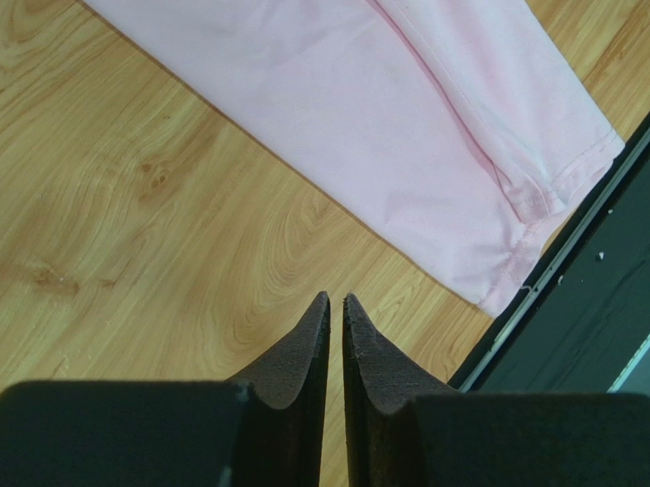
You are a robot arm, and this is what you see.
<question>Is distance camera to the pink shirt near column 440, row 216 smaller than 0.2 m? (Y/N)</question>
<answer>N</answer>
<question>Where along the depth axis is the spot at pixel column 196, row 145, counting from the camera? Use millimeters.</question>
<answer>283 mm</answer>
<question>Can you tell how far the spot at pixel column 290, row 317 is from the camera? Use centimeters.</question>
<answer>31.8 cm</answer>
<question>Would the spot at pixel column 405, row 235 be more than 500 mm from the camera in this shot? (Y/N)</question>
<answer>N</answer>
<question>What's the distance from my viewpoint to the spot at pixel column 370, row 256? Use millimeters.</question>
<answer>323 mm</answer>
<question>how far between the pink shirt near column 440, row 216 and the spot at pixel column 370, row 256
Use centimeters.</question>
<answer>6.2 cm</answer>
